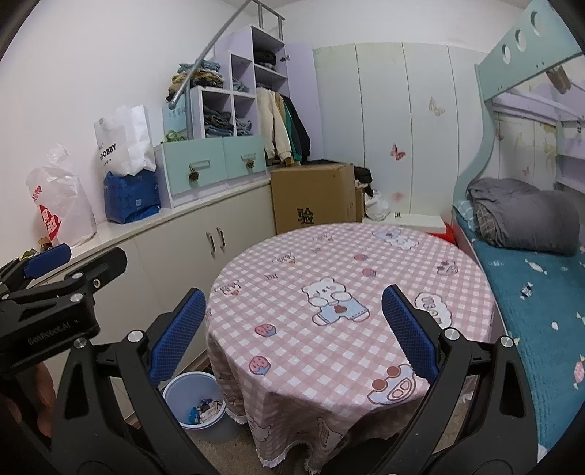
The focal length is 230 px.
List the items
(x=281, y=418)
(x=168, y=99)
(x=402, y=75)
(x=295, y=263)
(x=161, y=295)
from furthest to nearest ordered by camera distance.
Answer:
(x=402, y=75), (x=168, y=99), (x=161, y=295), (x=295, y=263), (x=281, y=418)

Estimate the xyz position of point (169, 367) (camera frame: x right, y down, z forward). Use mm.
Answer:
(-48, 55, 64)

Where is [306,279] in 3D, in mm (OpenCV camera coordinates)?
(24, 105, 426)

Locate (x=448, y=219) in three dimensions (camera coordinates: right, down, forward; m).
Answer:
(1.286, -0.045, 1.563)

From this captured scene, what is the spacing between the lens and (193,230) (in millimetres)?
906

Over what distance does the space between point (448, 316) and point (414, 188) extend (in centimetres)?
161.7

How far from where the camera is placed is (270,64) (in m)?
1.55

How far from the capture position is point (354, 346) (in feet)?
0.84

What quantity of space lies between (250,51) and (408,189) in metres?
1.62

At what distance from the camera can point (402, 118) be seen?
1.49 metres

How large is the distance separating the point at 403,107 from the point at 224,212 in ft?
5.02

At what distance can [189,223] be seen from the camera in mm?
885

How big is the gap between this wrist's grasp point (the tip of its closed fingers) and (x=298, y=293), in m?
0.27

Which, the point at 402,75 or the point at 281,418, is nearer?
the point at 281,418

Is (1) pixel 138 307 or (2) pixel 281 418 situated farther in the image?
(1) pixel 138 307

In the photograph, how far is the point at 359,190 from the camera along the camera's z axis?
5.053ft

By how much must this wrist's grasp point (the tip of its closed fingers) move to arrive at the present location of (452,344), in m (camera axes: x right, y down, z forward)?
(0.056, 0.007, -0.071)

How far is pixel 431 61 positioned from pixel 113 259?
2.09 metres

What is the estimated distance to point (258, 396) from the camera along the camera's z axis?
219mm

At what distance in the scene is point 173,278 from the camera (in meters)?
0.81

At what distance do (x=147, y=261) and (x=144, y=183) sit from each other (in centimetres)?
33.9

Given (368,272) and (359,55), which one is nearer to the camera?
(368,272)

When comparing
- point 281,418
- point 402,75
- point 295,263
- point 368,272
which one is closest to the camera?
point 281,418

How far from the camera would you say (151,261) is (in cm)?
71.9

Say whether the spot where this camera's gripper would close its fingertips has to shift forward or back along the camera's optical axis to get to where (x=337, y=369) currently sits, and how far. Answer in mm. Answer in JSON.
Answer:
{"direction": "forward", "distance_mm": 94}

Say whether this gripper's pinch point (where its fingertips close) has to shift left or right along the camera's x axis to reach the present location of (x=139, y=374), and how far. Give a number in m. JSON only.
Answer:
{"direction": "left", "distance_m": 0.050}

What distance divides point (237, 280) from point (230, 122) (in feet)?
3.49
